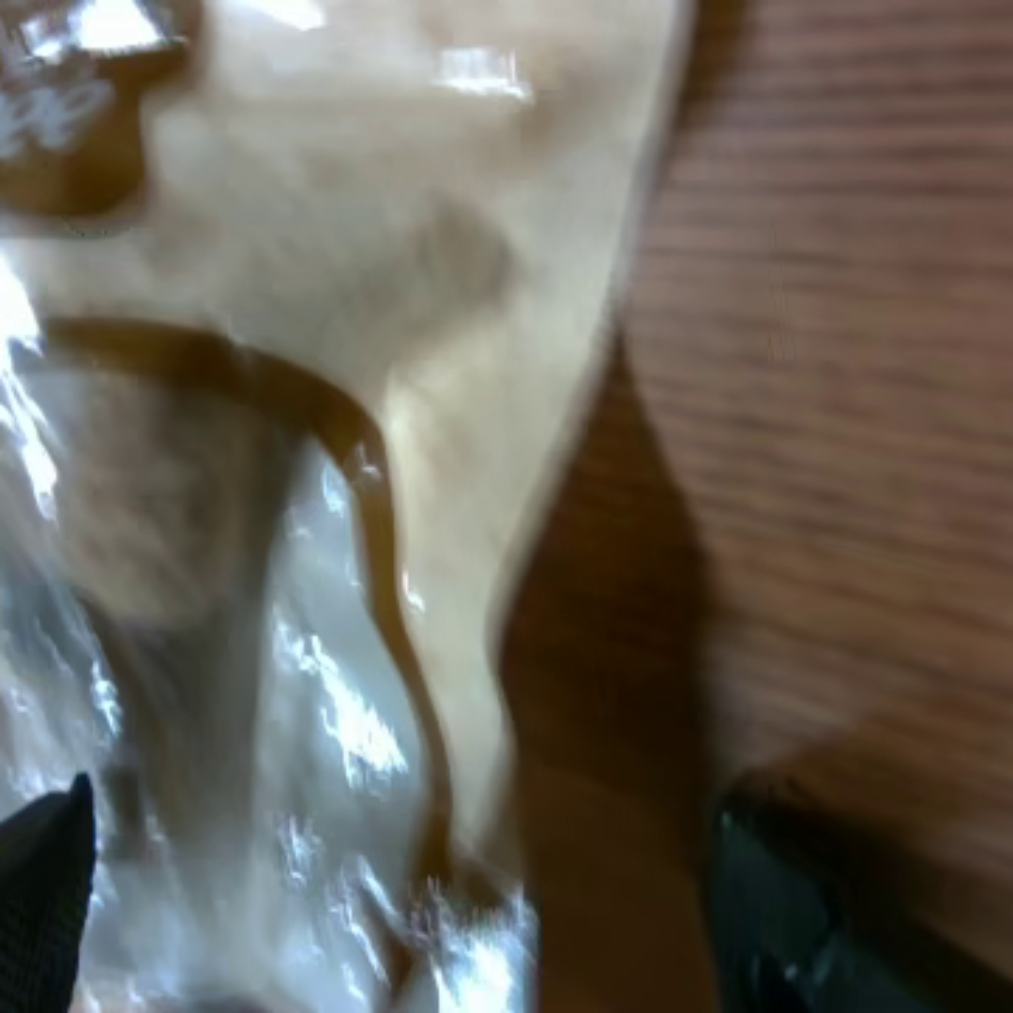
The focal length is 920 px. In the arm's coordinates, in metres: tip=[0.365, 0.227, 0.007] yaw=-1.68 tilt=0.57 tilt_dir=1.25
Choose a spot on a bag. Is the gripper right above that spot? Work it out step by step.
Bag: pixel (212, 423)
Where the gripper would land: (483, 750)
Offset right in the picture ≈ -0.022 m
Offset up in the picture ≈ 0.042 m
Picture right, in the arm's axes = (cos(yaw), sin(yaw)) = (cos(-1.68), sin(-1.68)) = (-0.109, -0.994)
Picture up, in the arm's axes = (-sin(yaw), cos(yaw)) = (0.994, -0.109)
Move = offset right × picture right + offset up × picture up = -0.022 × (-0.109, -0.994) + 0.042 × (0.994, -0.109) = (0.044, 0.017) m
New position = tip + move = (0.365, 0.227) + (0.044, 0.017) = (0.409, 0.244) m
Distance to move = √(0.044² + 0.017²) = 0.047 m
Lined up (within 0.02 m)? 0.047 ≥ 0.02, so no
